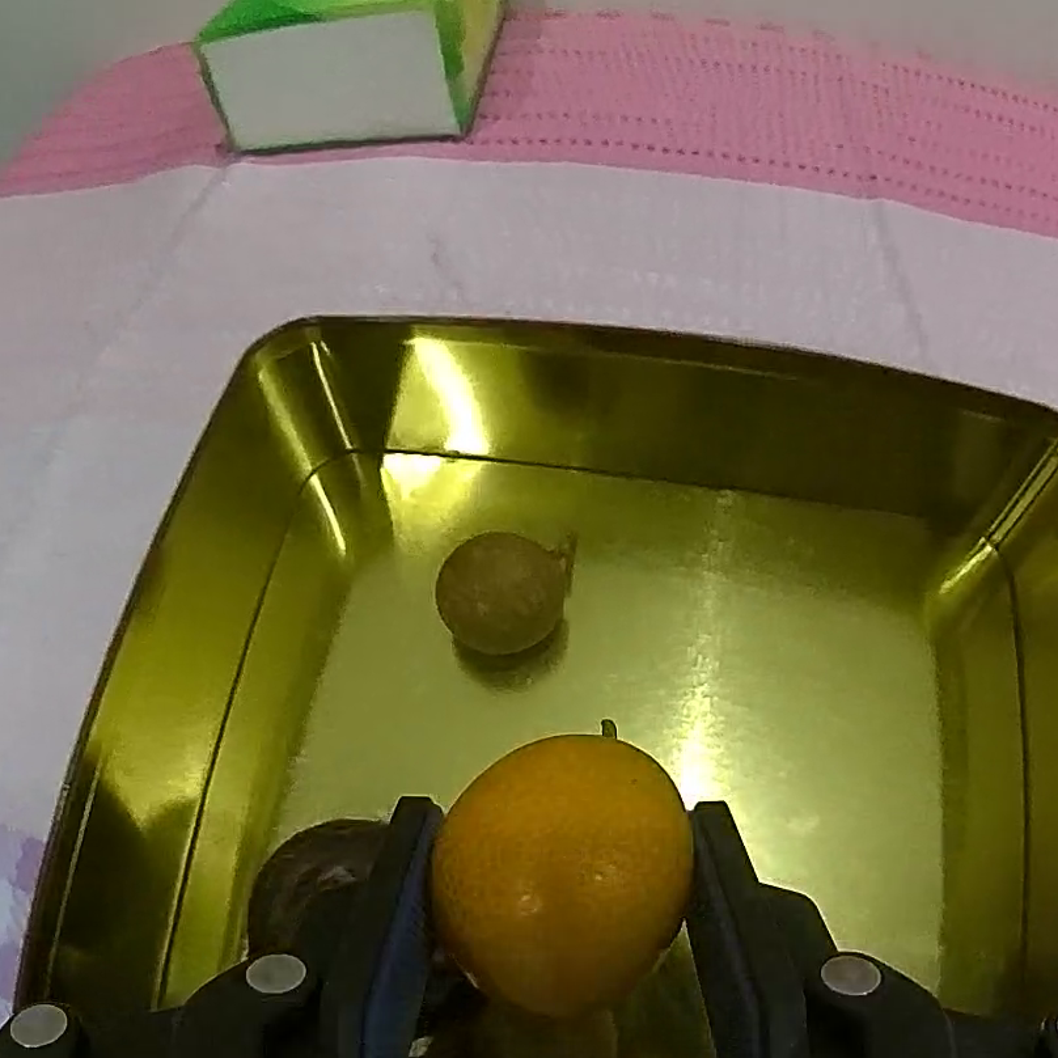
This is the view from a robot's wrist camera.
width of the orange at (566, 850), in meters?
About 0.037 meters.
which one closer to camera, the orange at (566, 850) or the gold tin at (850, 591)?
The orange.
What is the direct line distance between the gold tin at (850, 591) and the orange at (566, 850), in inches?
About 4.1 inches.
